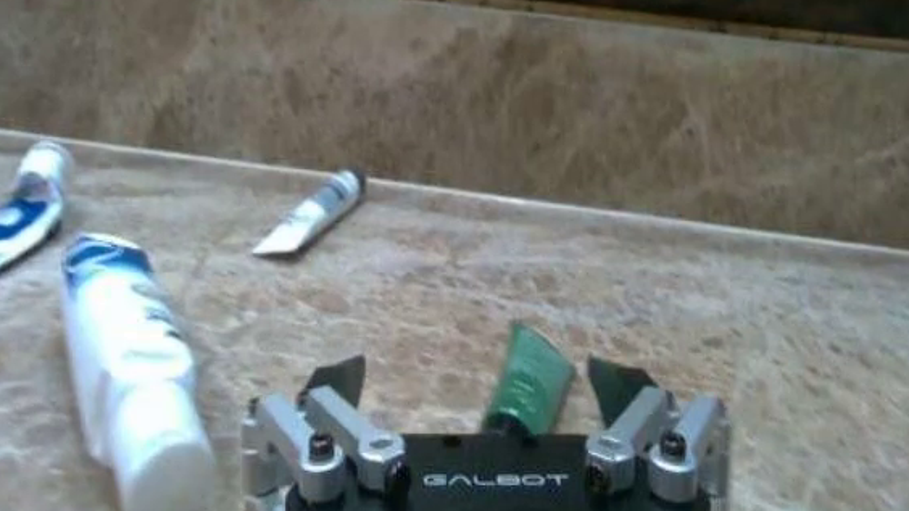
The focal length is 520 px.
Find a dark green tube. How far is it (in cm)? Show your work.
Pixel: (531, 376)
Opposite edges: (499, 376), (566, 396)
Span in the image = sqrt((566 - 499)**2 + (396 - 376)**2) = 70 px
True span ~ 3.3 cm
Distance from the camera = focal length * true span / span in the image = 520 * 3.3 / 70 = 24.5 cm
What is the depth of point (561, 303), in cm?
32.4
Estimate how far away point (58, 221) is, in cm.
35.3
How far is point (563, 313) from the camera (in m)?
0.32
